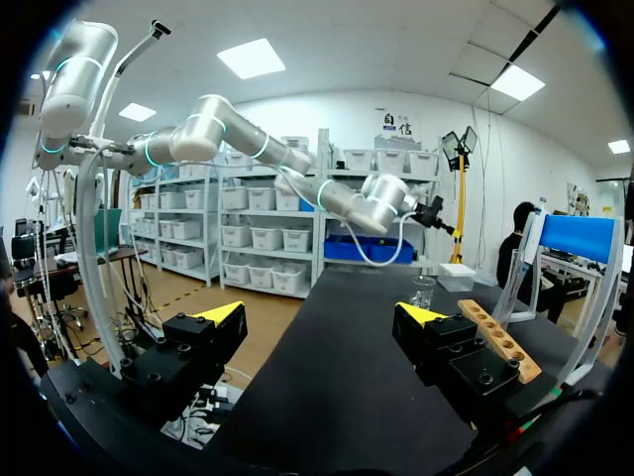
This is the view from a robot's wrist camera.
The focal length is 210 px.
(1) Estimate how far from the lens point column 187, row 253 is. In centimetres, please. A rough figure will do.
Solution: About 243 centimetres.
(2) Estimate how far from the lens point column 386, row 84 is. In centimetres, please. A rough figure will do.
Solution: About 206 centimetres.
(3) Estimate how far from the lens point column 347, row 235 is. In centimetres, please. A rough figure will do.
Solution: About 247 centimetres.
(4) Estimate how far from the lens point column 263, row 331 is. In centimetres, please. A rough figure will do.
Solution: About 154 centimetres.
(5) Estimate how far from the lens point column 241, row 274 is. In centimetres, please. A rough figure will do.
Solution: About 217 centimetres.
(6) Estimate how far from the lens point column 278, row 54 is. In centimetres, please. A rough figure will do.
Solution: About 159 centimetres.
